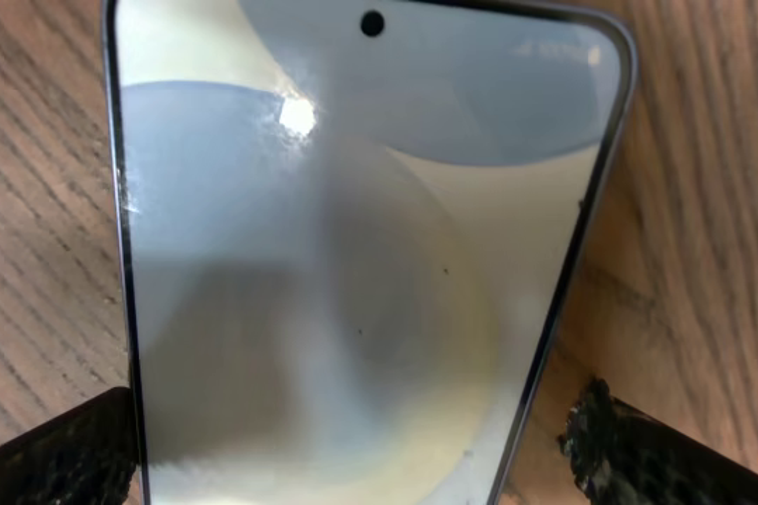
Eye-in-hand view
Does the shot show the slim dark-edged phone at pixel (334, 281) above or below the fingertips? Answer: above
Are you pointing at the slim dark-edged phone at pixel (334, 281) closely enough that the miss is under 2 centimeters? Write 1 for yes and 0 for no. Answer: 0
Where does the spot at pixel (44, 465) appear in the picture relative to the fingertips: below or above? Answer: below
